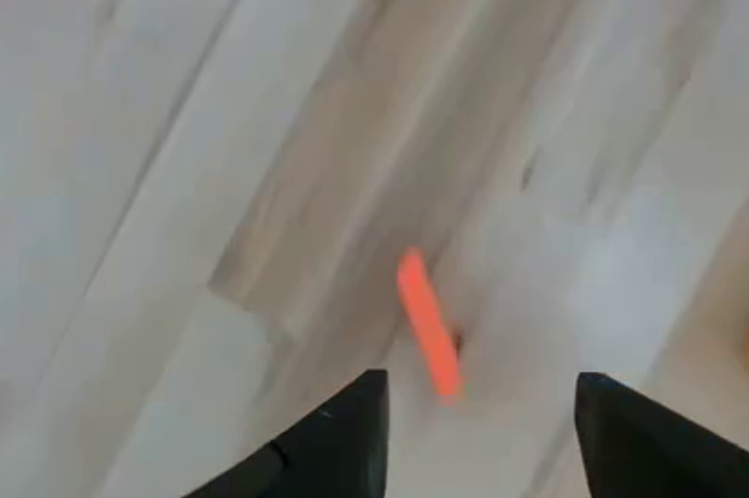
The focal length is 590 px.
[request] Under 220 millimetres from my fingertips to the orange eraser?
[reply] Yes.
